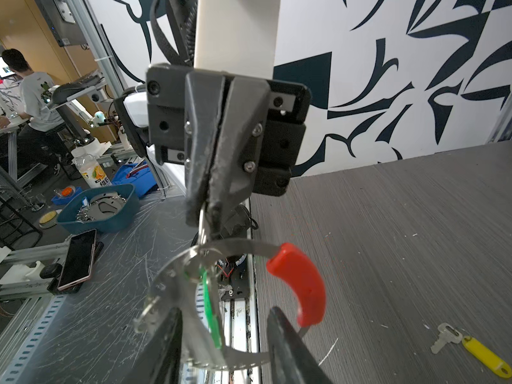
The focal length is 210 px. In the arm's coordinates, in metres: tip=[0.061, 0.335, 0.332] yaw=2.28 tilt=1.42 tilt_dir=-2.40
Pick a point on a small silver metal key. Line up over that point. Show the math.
Small silver metal key: at (450, 335)
Spot straight below the gripper: (223, 317)
Offset right in the image ≈ 0.270 m
Offset up in the image ≈ 0.094 m, ignoring height (the point only appears below the landing spot because of the viewpoint)
Image right, in the arm's axes = (cos(yaw), sin(yaw)) = (cos(2.28), sin(2.28)) = (-0.651, 0.759)
Image up, in the arm's axes = (-sin(yaw), cos(yaw)) = (-0.759, -0.651)
Move = offset right × image right + offset up × image up = 0.270 × (-0.651, 0.759) + 0.094 × (-0.759, -0.651) = (-0.247, 0.144) m
Target = tip + move = (0.061, 0.335) + (-0.247, 0.144) = (-0.186, 0.479) m
Length of the move = √((-0.247)² + 0.144²) = 0.286 m
Lined up to begin with (within 0.02 m)? 0.286 ≥ 0.02, so no
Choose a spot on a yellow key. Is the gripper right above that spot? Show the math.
Yellow key: at (477, 347)
Spot straight below the gripper: (223, 317)
Offset right in the image ≈ 0.291 m
Offset up in the image ≈ 0.076 m, ignoring height (the point only appears below the landing spot because of the viewpoint)
Image right, in the arm's axes = (cos(yaw), sin(yaw)) = (cos(2.28), sin(2.28)) = (-0.651, 0.759)
Image up, in the arm's axes = (-sin(yaw), cos(yaw)) = (-0.759, -0.651)
Move = offset right × image right + offset up × image up = 0.291 × (-0.651, 0.759) + 0.076 × (-0.759, -0.651) = (-0.247, 0.171) m
Target = tip + move = (0.061, 0.335) + (-0.247, 0.171) = (-0.186, 0.506) m
Length of the move = √((-0.247)² + 0.171²) = 0.300 m
Lined up (within 0.02 m)? 0.300 ≥ 0.02, so no
